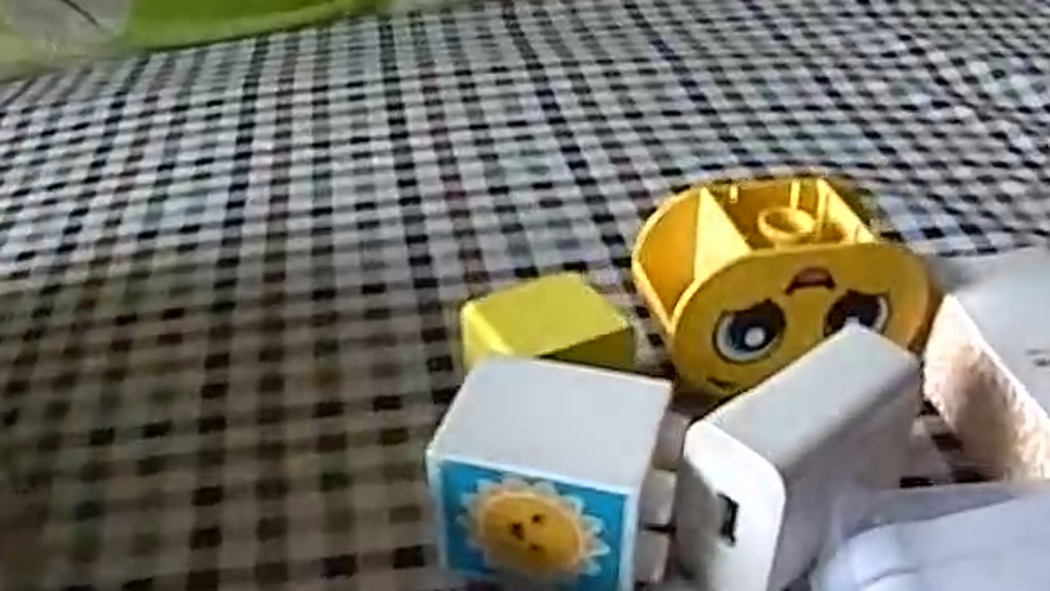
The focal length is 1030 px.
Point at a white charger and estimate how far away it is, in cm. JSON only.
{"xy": [797, 461], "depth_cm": 16.8}
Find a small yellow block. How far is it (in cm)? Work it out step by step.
Location: (549, 321)
Edges: (456, 321), (628, 321)
Apparent size = 628 − 456 = 172 px
Physical size ≈ 3.6 cm
Depth = focal length × physical size ÷ apparent size = 1030 × 3.6 ÷ 172 = 21.6 cm
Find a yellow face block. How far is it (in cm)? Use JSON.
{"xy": [787, 286], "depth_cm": 21.3}
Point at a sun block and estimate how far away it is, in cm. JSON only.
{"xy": [549, 497], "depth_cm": 17.7}
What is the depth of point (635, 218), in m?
0.300
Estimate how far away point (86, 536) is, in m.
0.207
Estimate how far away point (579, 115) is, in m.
0.360
